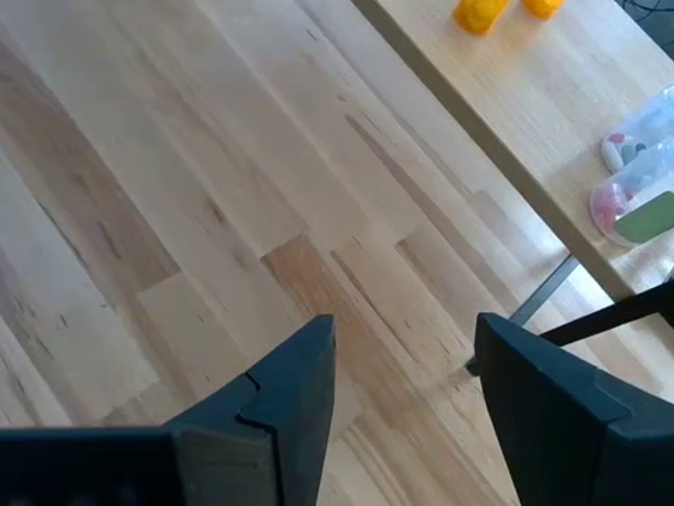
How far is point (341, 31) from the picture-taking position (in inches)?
16.84

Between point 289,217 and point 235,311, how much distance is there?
0.260 feet

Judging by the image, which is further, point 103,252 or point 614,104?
point 103,252

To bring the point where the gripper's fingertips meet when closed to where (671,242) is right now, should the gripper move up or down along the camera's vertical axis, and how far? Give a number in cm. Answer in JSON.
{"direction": "up", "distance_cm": 2.4}

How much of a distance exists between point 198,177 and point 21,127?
0.108 metres

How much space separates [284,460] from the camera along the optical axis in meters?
0.063

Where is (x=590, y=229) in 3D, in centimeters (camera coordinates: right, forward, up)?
(11.6, 19.9, 1.1)

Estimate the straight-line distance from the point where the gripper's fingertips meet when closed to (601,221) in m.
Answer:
0.140

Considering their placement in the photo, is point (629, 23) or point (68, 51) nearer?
point (629, 23)

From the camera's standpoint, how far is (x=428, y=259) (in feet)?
1.149

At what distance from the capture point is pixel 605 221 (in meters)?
0.197

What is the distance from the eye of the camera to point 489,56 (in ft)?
0.757

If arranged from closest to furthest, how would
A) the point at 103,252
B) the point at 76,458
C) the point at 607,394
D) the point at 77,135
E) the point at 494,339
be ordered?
the point at 76,458 → the point at 607,394 → the point at 494,339 → the point at 103,252 → the point at 77,135

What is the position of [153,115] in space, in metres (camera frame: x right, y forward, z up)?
(-0.128, 0.329, 0.096)

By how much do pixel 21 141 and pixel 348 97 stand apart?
238 mm

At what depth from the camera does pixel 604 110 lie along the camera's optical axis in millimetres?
243

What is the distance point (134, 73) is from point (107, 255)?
0.144 m

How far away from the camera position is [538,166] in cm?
20.6

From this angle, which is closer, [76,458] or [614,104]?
[76,458]

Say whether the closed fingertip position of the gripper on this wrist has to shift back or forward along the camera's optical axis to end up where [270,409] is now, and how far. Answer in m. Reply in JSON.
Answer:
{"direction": "back", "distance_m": 0.045}

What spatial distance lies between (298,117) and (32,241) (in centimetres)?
20.1

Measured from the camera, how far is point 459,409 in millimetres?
306

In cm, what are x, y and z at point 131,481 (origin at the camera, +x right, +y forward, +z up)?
(-1.6, 3.7, -1.8)

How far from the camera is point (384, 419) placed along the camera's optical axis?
0.287 metres

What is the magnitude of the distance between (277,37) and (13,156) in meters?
0.223

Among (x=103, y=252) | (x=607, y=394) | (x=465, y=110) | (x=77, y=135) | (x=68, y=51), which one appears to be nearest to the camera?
(x=607, y=394)

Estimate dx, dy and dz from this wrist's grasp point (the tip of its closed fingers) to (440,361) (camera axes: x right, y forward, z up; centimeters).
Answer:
(5.5, 20.9, -5.8)
